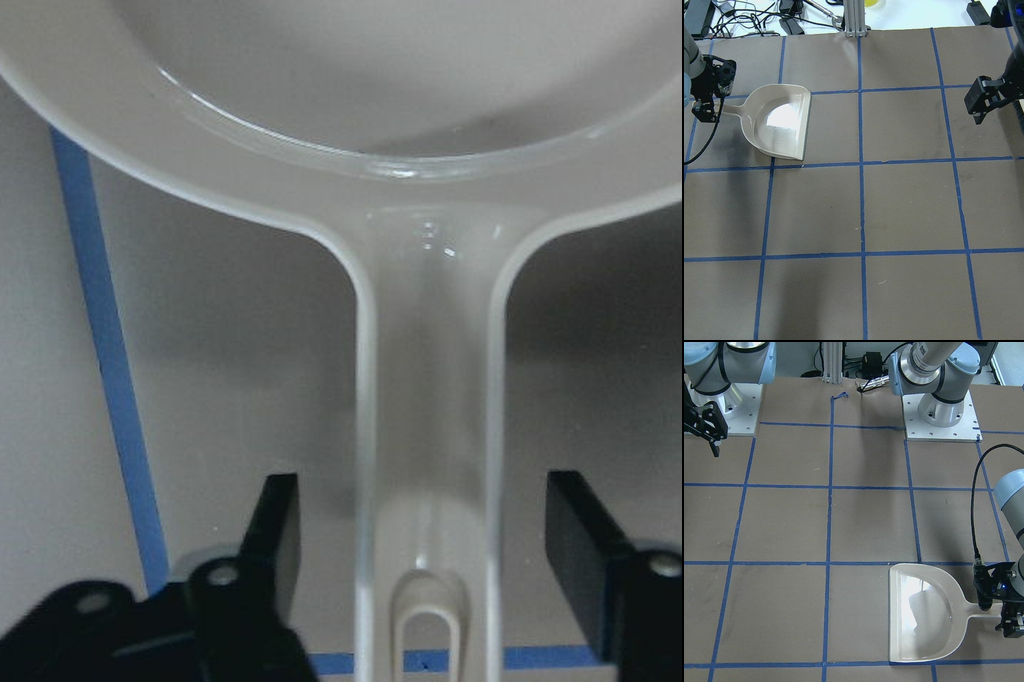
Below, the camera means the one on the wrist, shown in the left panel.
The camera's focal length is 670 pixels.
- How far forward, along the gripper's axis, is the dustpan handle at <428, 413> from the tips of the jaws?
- About 0.9cm
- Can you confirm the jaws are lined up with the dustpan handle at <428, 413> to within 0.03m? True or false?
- True
